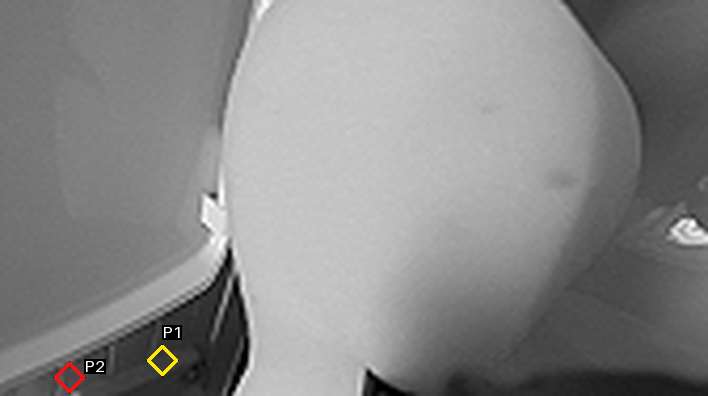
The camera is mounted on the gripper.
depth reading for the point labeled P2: 63cm
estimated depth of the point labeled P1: 78cm
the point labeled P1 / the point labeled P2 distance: 18cm
